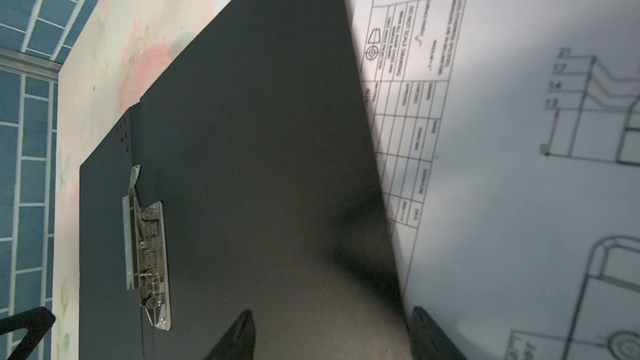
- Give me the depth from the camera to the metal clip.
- 219 millimeters.
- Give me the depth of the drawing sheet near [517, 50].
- 82 millimeters.
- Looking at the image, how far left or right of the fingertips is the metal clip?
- Left: 161 millimeters.
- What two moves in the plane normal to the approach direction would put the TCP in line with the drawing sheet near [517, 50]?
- Right: 64 millimeters, up: 86 millimeters.
